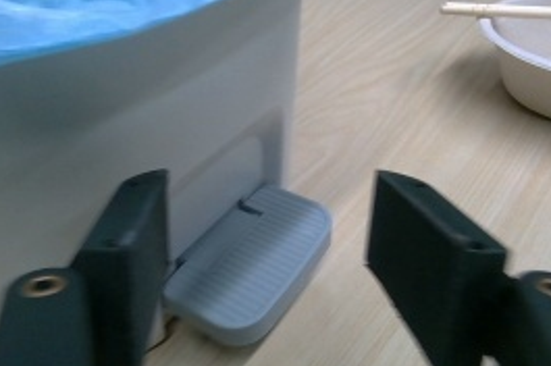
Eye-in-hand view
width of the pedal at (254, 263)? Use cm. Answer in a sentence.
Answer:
The estimated width of the pedal at (254, 263) is 4 centimetres.
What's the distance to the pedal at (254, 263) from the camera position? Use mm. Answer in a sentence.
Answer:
From the lens, the pedal at (254, 263) is about 165 millimetres away.
